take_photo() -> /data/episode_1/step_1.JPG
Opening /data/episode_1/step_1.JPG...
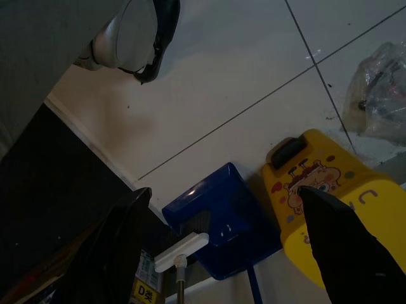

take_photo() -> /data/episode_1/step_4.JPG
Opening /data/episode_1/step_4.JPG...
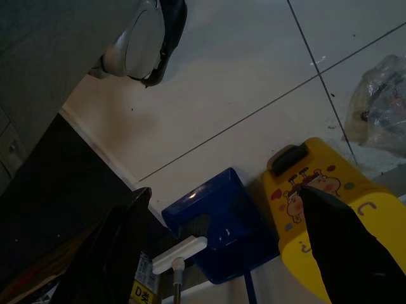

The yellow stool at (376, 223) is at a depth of 17.1 inches.
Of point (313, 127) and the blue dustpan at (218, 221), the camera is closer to point (313, 127).
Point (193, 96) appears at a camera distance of 25.4 inches.
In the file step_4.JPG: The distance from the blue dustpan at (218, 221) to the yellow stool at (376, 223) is 17.5 inches.
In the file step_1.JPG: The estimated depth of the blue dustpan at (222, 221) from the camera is 31.2 inches.
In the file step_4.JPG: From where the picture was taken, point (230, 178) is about 28.6 inches away.
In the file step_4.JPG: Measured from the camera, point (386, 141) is 22.4 inches away.
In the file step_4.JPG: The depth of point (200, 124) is 26.6 inches.
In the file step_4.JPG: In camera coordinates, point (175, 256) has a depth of 28.9 inches.
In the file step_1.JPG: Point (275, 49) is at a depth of 23.4 inches.
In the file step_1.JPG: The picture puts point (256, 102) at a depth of 25.5 inches.
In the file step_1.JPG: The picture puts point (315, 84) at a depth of 24.6 inches.
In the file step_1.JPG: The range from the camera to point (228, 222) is 31.2 inches.
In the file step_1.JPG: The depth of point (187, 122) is 26.4 inches.
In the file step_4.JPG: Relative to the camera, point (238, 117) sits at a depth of 26.2 inches.
